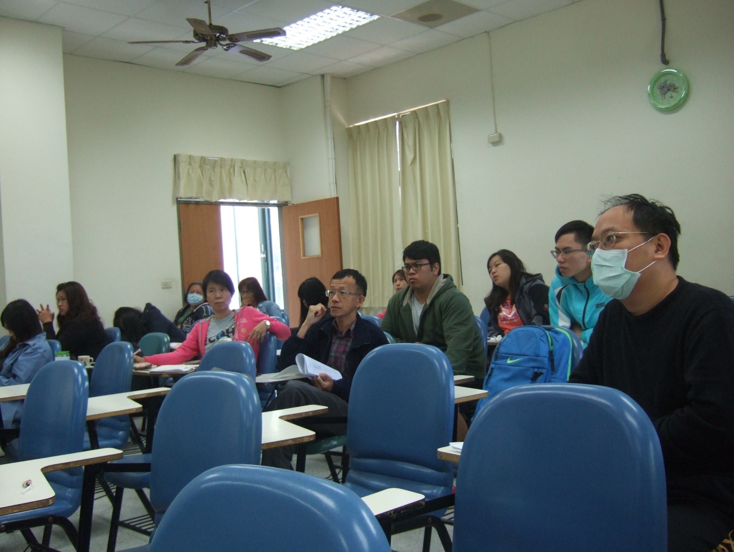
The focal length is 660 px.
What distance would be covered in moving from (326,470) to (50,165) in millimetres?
4039

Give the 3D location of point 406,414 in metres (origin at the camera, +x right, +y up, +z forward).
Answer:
(0.13, -0.47, 2.21)

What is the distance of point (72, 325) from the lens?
4723mm

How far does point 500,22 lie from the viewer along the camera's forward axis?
21.2 ft

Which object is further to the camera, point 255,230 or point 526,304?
point 255,230

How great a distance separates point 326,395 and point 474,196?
4.37m

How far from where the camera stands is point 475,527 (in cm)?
145

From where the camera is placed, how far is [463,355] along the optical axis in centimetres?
331

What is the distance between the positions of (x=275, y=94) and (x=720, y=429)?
781 cm

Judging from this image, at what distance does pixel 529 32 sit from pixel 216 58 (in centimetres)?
334

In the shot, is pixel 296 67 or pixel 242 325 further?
pixel 296 67

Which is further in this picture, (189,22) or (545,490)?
(189,22)

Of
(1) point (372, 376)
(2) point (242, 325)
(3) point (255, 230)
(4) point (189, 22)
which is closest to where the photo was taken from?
(1) point (372, 376)

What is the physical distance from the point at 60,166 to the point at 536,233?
15.0 feet

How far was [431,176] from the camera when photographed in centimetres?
729

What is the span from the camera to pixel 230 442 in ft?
6.15

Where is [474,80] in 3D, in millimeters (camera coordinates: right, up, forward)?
(1124, 2044, 6844)

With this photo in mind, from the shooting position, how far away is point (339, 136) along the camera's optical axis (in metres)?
8.12

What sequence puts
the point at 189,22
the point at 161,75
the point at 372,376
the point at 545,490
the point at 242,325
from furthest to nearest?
the point at 161,75 > the point at 189,22 > the point at 242,325 > the point at 372,376 > the point at 545,490

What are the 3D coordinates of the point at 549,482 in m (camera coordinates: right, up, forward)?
(0.38, -0.43, 1.35)

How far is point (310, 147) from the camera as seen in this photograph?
324 inches

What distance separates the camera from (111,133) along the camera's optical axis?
7062mm

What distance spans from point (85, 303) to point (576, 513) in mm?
4358
